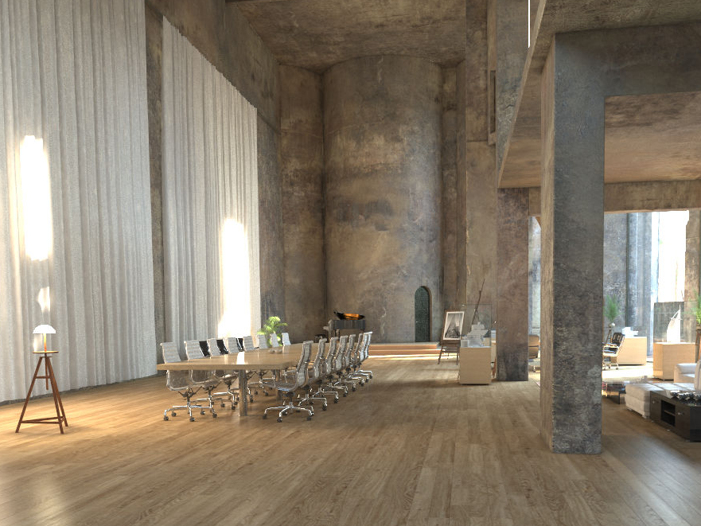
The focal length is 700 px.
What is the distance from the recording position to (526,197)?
46.6 ft

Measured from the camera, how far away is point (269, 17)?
25311mm

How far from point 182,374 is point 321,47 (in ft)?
68.4

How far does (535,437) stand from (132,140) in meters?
11.7

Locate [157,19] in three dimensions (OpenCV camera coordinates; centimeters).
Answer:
(-468, -581, 1804)

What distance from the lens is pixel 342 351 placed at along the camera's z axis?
11.9m

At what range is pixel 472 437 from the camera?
7360 millimetres

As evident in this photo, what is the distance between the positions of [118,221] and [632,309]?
65.4 feet

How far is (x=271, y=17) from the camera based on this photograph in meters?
25.3

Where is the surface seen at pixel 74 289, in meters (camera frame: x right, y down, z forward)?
(-5.09, 0.49, 12.97)

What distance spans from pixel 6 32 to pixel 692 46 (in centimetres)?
1007

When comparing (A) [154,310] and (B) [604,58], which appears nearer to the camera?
(B) [604,58]

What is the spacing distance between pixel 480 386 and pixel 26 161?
884 cm

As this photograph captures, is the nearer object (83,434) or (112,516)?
(112,516)

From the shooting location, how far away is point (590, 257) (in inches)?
256

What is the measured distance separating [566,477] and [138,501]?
330 centimetres

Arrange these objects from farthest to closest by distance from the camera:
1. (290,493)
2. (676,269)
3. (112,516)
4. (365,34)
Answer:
(676,269) → (365,34) → (290,493) → (112,516)

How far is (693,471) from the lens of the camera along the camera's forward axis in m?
5.54

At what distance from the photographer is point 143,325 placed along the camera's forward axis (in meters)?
15.8

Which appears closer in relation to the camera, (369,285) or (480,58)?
(480,58)

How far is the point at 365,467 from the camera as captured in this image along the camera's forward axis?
5895 millimetres

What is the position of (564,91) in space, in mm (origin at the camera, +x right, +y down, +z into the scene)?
(1949, -1541, 6674)

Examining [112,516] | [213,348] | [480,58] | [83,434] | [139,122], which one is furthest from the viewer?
[480,58]
